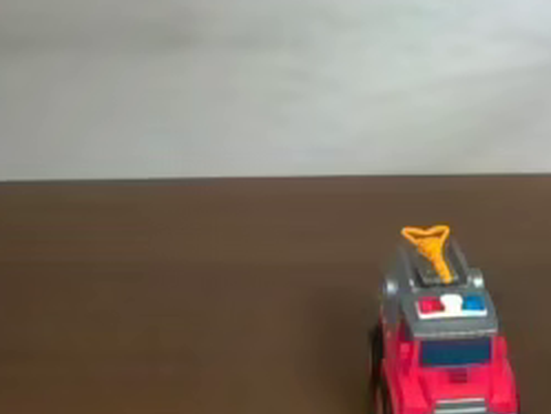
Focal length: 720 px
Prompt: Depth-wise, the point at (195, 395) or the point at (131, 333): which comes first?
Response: The point at (195, 395).

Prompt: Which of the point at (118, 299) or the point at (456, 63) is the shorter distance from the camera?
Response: The point at (118, 299).

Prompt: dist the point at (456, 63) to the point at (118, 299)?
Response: 32.3cm.

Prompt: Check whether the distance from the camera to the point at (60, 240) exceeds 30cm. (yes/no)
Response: Yes.

